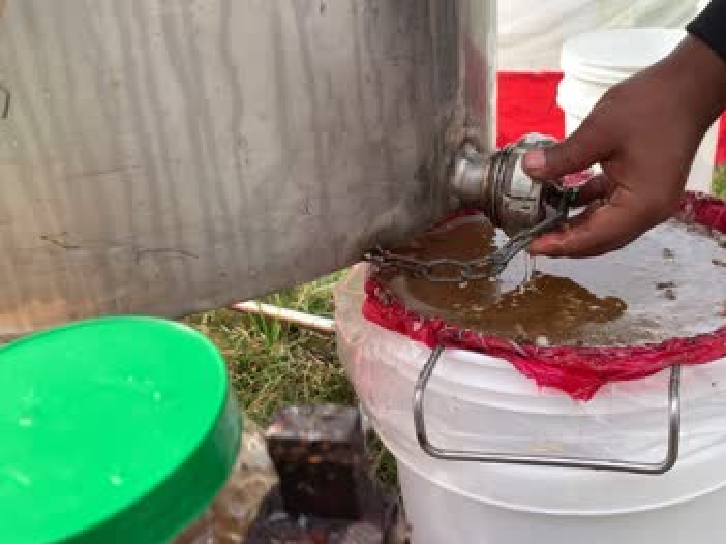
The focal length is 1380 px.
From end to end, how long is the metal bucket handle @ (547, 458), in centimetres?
19.8

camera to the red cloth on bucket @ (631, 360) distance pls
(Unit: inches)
41.5

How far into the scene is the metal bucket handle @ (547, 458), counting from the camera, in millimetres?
1057

